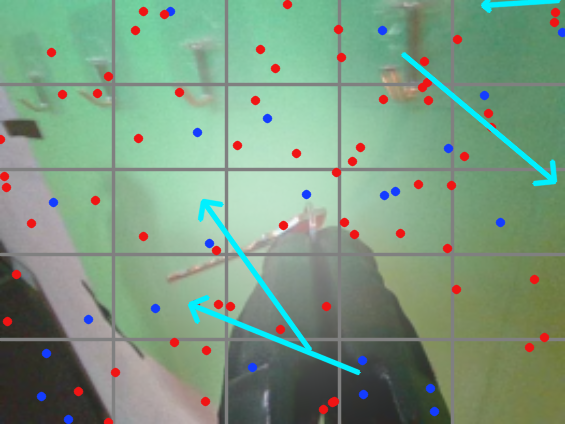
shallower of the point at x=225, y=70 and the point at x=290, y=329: The point at x=290, y=329
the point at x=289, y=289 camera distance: 6.9 centimeters
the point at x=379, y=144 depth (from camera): 10.8 centimeters
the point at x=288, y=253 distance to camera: 7.9 centimeters
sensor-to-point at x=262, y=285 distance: 7.3 centimeters
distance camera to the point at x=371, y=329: 6.1 centimeters
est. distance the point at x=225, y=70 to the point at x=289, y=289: 10.0 centimeters
